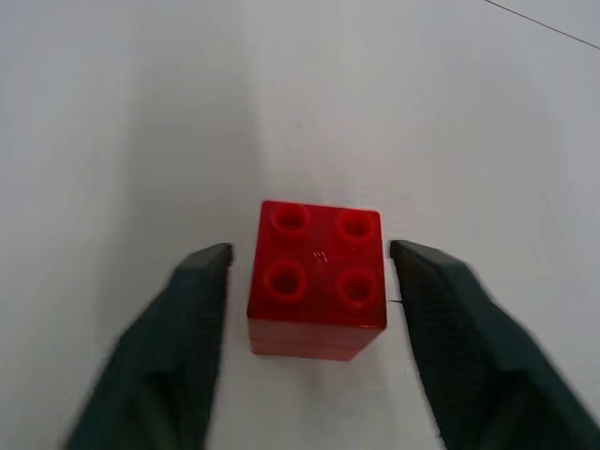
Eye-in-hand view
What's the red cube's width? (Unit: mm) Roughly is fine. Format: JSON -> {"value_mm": 31}
